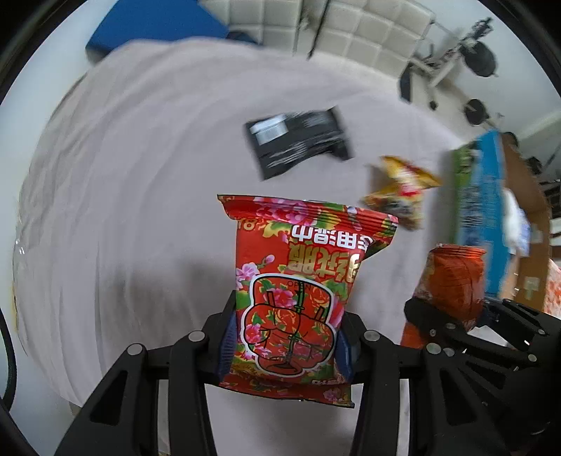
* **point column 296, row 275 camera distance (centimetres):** 9
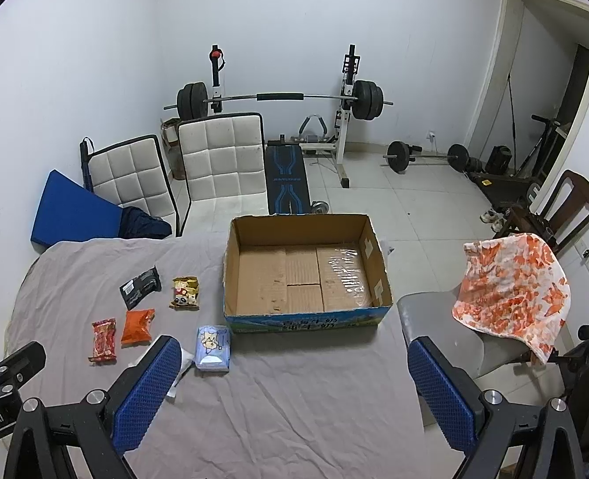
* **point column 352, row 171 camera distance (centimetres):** 237
